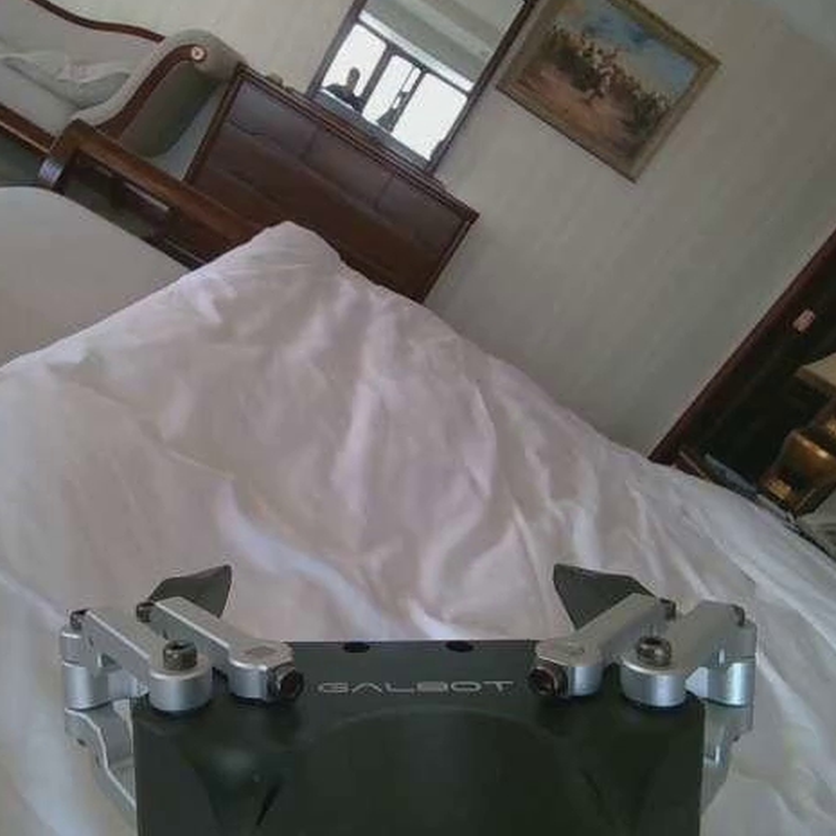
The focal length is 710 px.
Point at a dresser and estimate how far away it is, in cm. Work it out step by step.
Position in the image: (277, 160)
Edges: (215, 123), (447, 259)
Span in the image = √((447 - 215)² + (259 - 123)²) = 269 px
True span ≈ 112.1 cm
Depth = focal length × true span / span in the image = 710 × 112.1 / 269 = 295.9 cm
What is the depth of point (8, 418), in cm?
39.7
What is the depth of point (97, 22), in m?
3.201
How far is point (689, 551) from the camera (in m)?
1.160
